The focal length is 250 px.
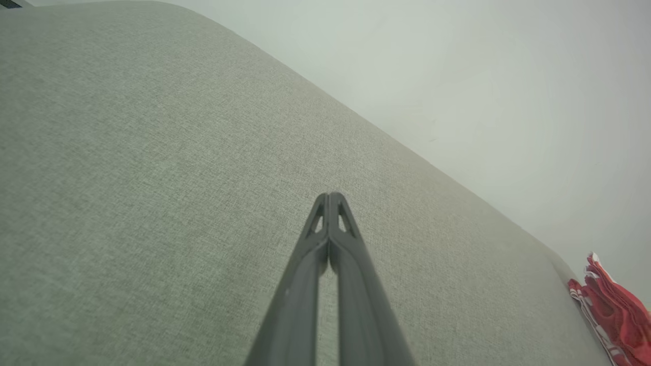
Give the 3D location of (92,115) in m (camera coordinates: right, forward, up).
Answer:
(-0.172, 0.173, 0.057)

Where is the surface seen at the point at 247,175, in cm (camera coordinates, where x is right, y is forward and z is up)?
(-6.7, 20.9, 1.5)

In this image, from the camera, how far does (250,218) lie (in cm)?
18.7

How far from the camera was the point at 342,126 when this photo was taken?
1.187ft

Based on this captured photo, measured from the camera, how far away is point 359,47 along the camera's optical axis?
54.0 centimetres

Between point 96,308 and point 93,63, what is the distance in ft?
0.696

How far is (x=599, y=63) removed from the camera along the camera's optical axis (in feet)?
1.570

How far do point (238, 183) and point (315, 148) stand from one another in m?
0.108

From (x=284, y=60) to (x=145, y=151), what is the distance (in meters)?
0.490

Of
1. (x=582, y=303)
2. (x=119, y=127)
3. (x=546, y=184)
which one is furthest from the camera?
(x=546, y=184)

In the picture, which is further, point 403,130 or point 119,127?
point 403,130

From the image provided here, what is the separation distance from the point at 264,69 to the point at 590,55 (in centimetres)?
65.4

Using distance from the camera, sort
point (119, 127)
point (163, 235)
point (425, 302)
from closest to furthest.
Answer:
point (163, 235) < point (119, 127) < point (425, 302)

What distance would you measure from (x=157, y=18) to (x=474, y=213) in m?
0.551

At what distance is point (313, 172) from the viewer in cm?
25.3

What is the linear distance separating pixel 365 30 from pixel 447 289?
52.3 cm

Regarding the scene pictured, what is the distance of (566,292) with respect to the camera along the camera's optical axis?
41.8cm

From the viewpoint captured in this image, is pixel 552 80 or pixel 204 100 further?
pixel 552 80

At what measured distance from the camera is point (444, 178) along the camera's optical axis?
0.456 metres

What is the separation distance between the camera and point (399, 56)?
0.540m

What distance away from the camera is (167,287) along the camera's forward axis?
0.137 metres

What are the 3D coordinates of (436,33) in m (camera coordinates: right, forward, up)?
(0.227, 0.504, 0.332)

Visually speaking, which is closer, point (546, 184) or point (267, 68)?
point (267, 68)
